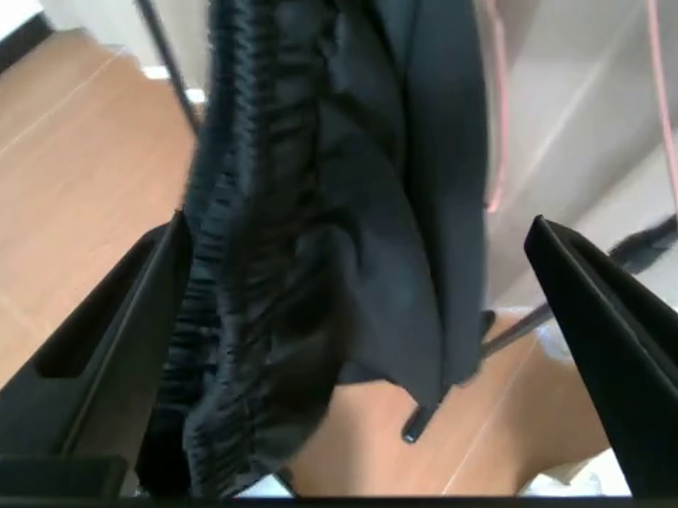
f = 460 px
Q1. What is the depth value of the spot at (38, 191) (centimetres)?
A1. About 141.9 cm.

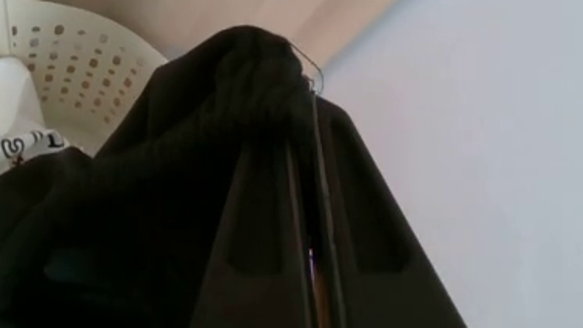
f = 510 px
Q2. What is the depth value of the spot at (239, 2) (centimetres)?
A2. About 101.2 cm.

